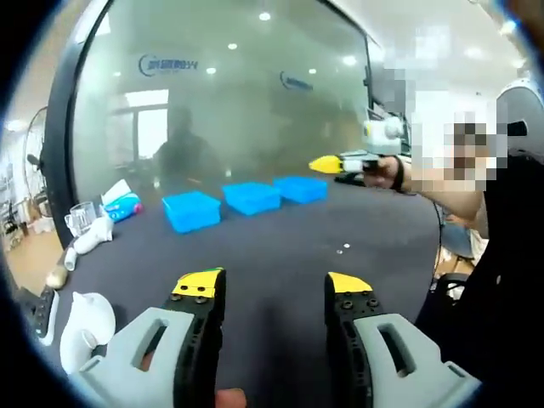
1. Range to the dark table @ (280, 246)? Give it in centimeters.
31.5 centimeters
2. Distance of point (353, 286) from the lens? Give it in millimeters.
84 millimeters
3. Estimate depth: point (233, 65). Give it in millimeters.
586 millimeters
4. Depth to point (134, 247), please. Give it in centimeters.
27.3 centimeters
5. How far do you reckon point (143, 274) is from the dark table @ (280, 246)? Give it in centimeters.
24.5 centimeters
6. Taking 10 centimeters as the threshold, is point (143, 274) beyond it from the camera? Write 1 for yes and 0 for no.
1
